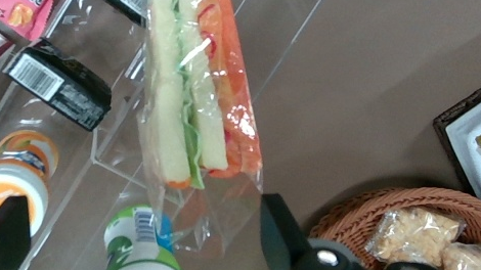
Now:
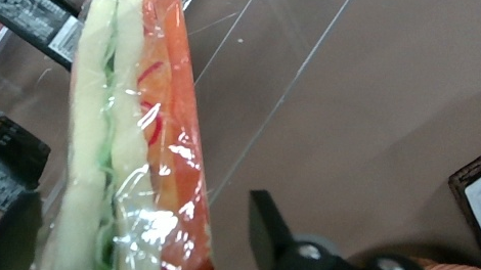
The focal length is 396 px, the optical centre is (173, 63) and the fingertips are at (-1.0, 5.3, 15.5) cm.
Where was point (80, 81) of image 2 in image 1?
[157, 18]
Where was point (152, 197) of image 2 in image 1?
[214, 89]
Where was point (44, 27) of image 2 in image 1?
out of view
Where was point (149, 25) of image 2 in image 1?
out of view
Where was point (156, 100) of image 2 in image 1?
[211, 30]
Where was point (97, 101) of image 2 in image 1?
[171, 31]
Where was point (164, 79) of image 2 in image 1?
[216, 15]
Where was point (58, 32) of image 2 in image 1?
out of view
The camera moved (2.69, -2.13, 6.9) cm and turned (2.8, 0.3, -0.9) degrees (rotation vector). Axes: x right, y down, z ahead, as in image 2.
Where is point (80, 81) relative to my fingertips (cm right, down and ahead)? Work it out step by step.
Match in image 1: (157, 18)
Lens distortion: small
With the camera's turn undone = (157, 18) rotated by (-2.8, -0.3, 0.9) degrees = (156, 37)
Shift in x = 156 − 80 = 76 px
Pixels from centre = 156 − 173 = -17 px
Depth = (focal length × move right − pixels from centre × move ahead) / shift = (396 × 2.69 − (-17) × 6.9) / 76 = (1065.24 − (-117.3)) / 76 = 1182.54 / 76 = 15.6 cm
Right of the camera = (x − centre x) × depth / focal length = (80 − 173) × 15.6 / 396 = -3.7 cm
Down from the camera = (y − centre y) × depth / focal length = (81 − 63) × 15.6 / 396 = 0.7 cm
Offset = (right, down, depth) − fingertips = (-3.7, 0.7, 15.6) − (-1.0, 5.3, 15.5) = (-2.7, -4.6, 0.1) cm
If I closed now, would that point be between the fingertips? no
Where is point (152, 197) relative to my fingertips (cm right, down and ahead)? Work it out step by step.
Match in image 1: (214, 89)
Lens distortion: small
With the camera's turn undone = (214, 89) rotated by (-2.8, -0.3, 0.9) degrees = (212, 109)
Shift in y = 109 − 197 = -88 px
Pixels from centre = 109 − 63 = 46 px
Depth = (focal length × move down − pixels from centre × move ahead) / shift = (396 × (-2.13) − 46 × 6.9) / (-88) = (-843.48 − 317.4) / (-88) = -1160.88 / (-88) = 13.2 cm
Right of the camera = (x − centre x) × depth / focal length = (152 − 173) × 13.2 / 396 = -0.7 cm
Down from the camera = (y − centre y) × depth / focal length = (197 − 63) × 13.2 / 396 = 4.5 cm
Offset = (right, down, depth) − fingertips = (-0.7, 4.5, 13.2) − (-1.0, 5.3, 15.5) = (0.3, -0.8, -2.3) cm
If I closed now, would that point be between the fingertips? maybe
